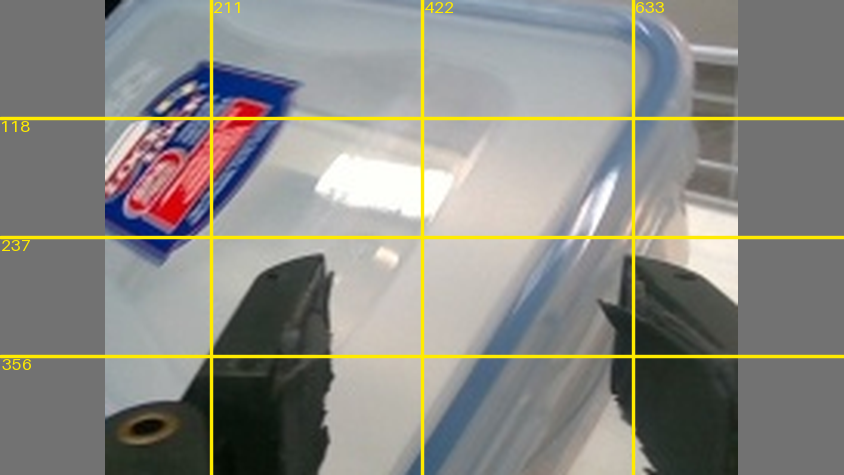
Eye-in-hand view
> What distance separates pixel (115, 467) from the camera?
60 mm.
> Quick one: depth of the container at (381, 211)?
188 mm.
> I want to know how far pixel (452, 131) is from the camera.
191 mm.
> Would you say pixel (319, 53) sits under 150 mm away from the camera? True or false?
False.
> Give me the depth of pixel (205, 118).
222 mm.
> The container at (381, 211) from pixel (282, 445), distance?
120 mm.
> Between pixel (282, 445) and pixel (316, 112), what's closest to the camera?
Pixel (282, 445).
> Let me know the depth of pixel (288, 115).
214 mm.
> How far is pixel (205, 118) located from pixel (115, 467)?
178 mm.
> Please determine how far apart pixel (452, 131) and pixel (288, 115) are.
56 mm.
